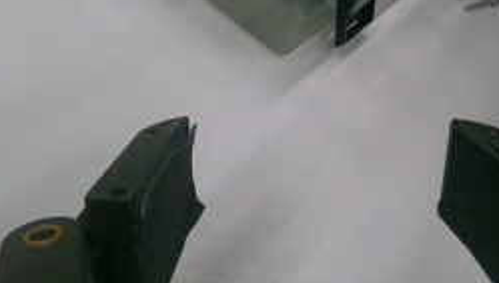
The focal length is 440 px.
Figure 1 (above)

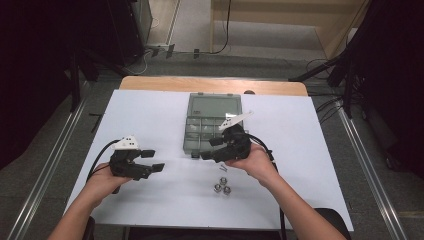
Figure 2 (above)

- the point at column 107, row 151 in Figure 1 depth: 15.9 centimetres
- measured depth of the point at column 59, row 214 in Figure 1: 14.5 centimetres
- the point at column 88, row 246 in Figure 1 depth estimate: 7.1 centimetres
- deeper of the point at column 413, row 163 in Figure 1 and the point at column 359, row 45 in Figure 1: the point at column 359, row 45 in Figure 1
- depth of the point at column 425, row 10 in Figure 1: 23.0 centimetres
